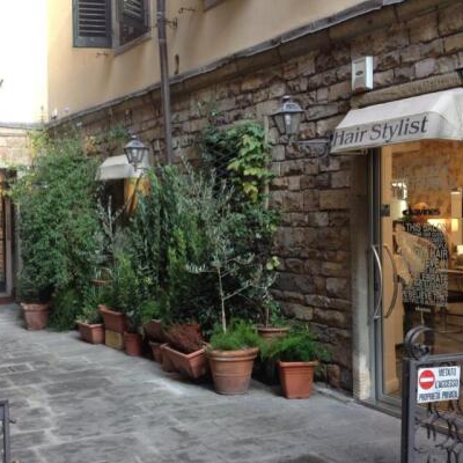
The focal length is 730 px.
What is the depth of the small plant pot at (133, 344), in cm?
821.9
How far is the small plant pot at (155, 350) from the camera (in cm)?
772.3
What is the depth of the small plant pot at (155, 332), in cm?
762.5
